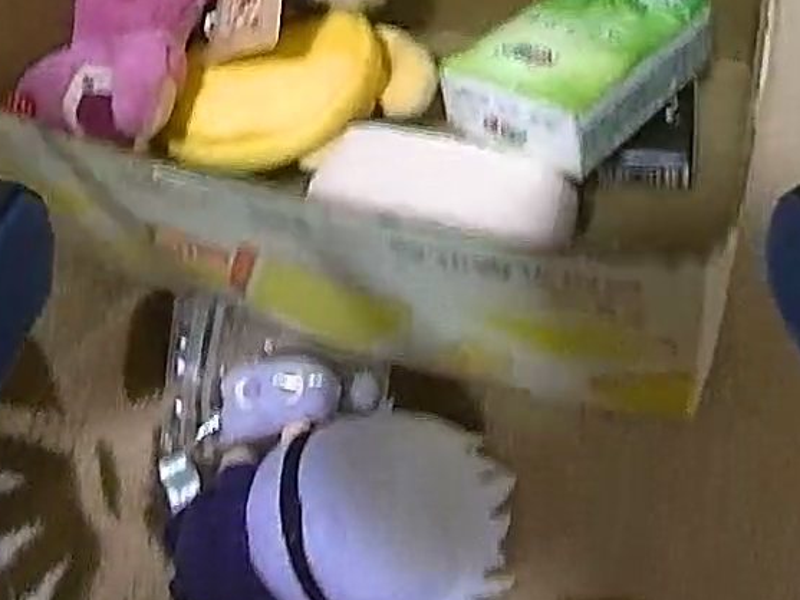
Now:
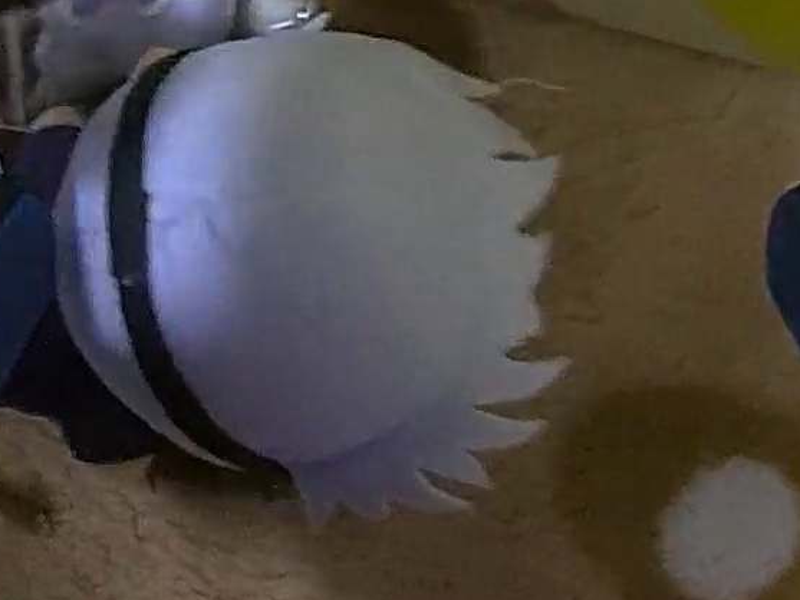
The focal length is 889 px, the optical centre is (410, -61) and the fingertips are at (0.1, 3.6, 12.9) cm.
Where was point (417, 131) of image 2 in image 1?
[434, 467]
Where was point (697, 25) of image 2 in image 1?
[597, 400]
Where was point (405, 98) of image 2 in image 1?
[431, 453]
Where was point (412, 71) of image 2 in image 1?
[437, 434]
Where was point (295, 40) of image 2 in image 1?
[373, 422]
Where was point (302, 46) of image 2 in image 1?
[377, 425]
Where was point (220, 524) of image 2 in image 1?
out of view
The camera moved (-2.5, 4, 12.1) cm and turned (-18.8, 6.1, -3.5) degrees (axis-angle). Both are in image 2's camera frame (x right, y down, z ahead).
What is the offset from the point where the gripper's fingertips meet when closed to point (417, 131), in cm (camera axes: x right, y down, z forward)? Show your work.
Same point in image 1: (434, 467)
Lens distortion: large, but it mostly cancels out here
Without the rotation = (434, 467) rotated by (18.8, -6.1, 3.5) degrees = (321, 125)
Parallax in x = 321 - 417 = -96 px
Pixels from centre = 321 - 410 = -89 px
Depth = (focal length · move right - pixels from centre · move ahead) / parallax = (889 · (-2.5) - (-89) · 12.1) / (-96) = (-2222.5 - (-1076.9)) / (-96) = -1145.6 / (-96) = 11.9 cm
Right of the camera = (x - centre x) · depth / focal length = (417 - 410) · 11.9 / 889 = 0.1 cm
Down from the camera = (y - centre y) · depth / focal length = (131 - (-61)) · 11.9 / 889 = 2.6 cm
From the fingertips = (right, down, depth) - fingertips = (0.1, 2.6, 11.9) - (0.1, 3.6, 12.9) = (0.0, -1.0, -1.0) cm
Between the fingers? maybe
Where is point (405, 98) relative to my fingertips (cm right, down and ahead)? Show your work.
Same point in image 1: (431, 453)
Lens distortion: large, but it mostly cancels out here
Without the rotation = (431, 453) rotated by (18.8, -6.1, 3.5) degrees = (319, 114)
Parallax in x = 319 - 405 = -86 px
Pixels from centre = 319 - 410 = -91 px
Depth = (focal length · move right - pixels from centre · move ahead) / parallax = (889 · (-2.5) - (-91) · 12.1) / (-86) = (-2222.5 - (-1101.1)) / (-86) = -1121.4 / (-86) = 13.0 cm
Right of the camera = (x - centre x) · depth / focal length = (405 - 410) · 13.0 / 889 = -0.1 cm
Down from the camera = (y - centre y) · depth / focal length = (98 - (-61)) · 13.0 / 889 = 2.3 cm
From the fingertips = (right, down, depth) - fingertips = (-0.1, 2.3, 13.0) - (0.1, 3.6, 12.9) = (-0.2, -1.3, 0.1) cm
Between the fingers? maybe
